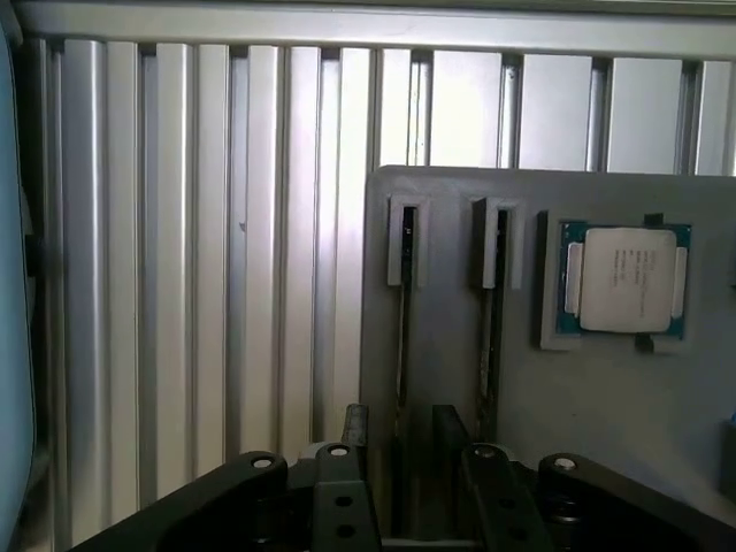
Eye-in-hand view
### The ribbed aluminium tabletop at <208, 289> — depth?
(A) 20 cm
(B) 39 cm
A

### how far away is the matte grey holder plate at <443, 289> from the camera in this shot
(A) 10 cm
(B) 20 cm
B

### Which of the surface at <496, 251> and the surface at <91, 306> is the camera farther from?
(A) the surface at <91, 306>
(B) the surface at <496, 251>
A

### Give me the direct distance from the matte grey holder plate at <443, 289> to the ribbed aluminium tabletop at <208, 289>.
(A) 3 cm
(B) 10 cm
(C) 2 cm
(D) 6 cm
B

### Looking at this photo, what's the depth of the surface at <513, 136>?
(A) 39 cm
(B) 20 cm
B

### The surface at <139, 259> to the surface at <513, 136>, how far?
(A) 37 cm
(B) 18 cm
B

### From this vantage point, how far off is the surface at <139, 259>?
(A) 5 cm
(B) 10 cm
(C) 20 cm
C

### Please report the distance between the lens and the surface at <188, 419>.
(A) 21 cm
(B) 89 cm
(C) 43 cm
A

